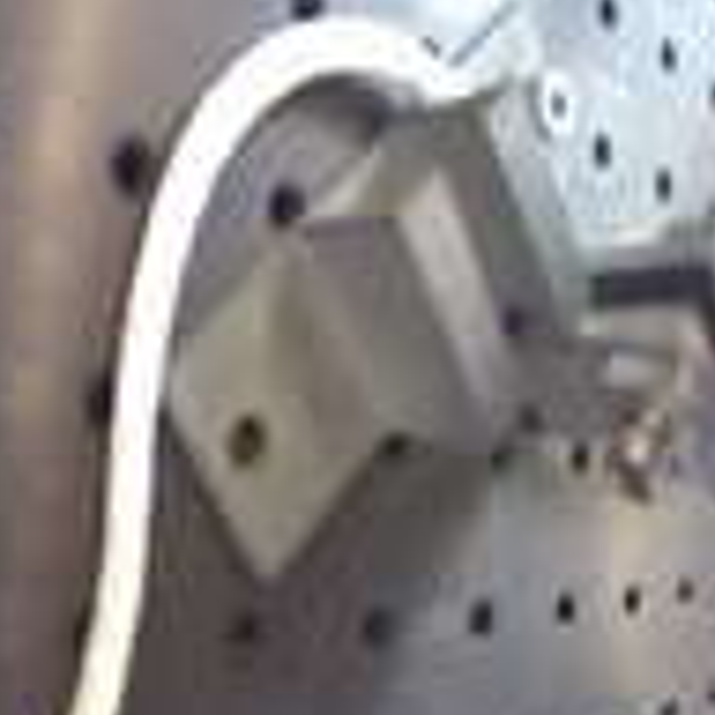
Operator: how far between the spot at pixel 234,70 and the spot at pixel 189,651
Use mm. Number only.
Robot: 63
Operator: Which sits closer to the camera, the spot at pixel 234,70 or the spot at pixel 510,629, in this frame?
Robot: spot at pixel 234,70
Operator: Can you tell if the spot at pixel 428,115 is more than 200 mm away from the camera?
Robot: no
